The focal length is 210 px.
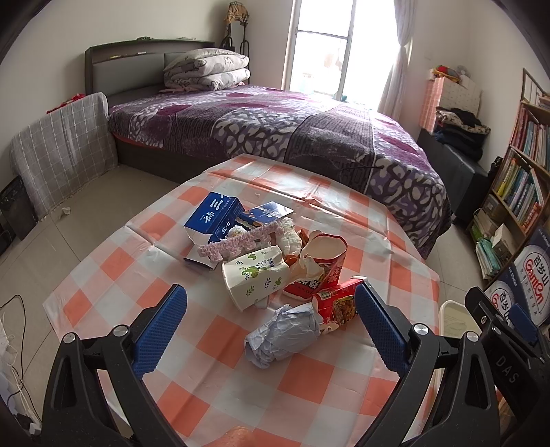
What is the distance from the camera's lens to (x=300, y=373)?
0.209 m

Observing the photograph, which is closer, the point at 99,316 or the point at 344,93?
the point at 99,316

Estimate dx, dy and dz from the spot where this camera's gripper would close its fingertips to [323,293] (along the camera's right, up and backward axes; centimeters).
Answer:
(6.7, -4.9, -12.3)

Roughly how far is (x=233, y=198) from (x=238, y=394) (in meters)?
0.321

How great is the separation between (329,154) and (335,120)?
1.050ft

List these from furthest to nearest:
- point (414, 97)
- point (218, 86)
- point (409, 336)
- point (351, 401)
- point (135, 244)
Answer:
point (414, 97) → point (218, 86) → point (135, 244) → point (351, 401) → point (409, 336)

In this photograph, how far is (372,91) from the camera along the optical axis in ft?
6.281

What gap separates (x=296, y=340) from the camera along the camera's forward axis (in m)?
0.208

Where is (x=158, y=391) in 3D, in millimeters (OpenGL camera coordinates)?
(-132, -192, -165)

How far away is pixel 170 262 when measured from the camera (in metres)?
0.309

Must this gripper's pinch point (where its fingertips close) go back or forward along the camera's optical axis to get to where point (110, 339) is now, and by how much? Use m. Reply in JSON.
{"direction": "back", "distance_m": 0.076}

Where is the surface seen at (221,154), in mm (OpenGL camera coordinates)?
(-177, 259, -709)

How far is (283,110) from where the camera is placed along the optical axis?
82.1 cm

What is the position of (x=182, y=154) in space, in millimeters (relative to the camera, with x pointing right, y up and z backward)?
(-369, 307, -797)

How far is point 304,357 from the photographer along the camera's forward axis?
8.91 inches

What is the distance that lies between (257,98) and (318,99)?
1.837ft

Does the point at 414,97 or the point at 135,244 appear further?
the point at 414,97

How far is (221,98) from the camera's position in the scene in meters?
1.105

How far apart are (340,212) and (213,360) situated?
369 mm

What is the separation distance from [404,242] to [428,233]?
7.45 inches

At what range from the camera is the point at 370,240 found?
1.267 ft

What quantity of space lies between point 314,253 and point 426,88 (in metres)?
2.615

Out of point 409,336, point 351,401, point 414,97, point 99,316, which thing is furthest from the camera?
point 414,97

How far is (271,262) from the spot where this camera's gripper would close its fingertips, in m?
0.127

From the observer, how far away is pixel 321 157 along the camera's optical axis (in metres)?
0.585

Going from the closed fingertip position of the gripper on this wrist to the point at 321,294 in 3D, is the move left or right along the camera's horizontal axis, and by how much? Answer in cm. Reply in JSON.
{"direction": "right", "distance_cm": 6.4}
